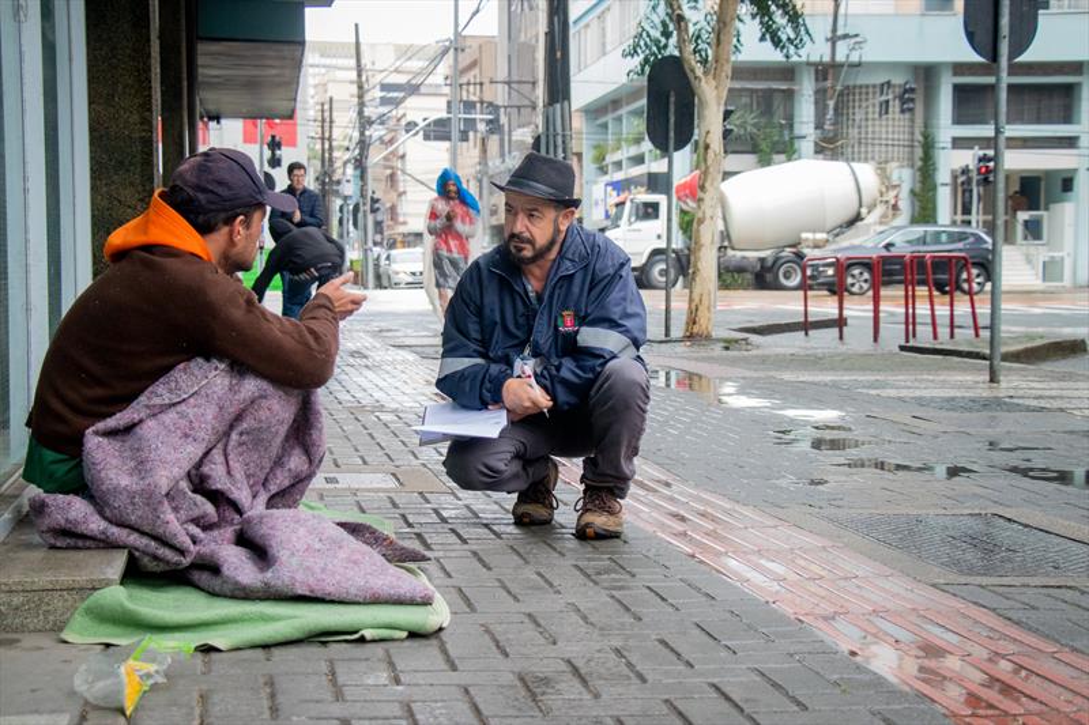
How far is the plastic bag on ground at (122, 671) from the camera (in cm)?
321.1
